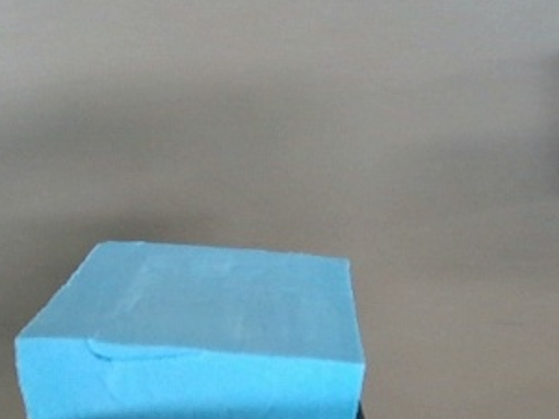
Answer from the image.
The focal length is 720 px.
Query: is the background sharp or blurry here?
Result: The background is blurry, with only soft, smeared shading visible.
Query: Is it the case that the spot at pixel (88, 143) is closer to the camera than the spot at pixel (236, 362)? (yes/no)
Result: no
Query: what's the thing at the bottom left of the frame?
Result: It's a light blue block with a matte, foam-like look and a curved cut or crease near its front edge.
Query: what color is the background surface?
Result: It's a plain brownish-grey surface with some darker shadowy patches.
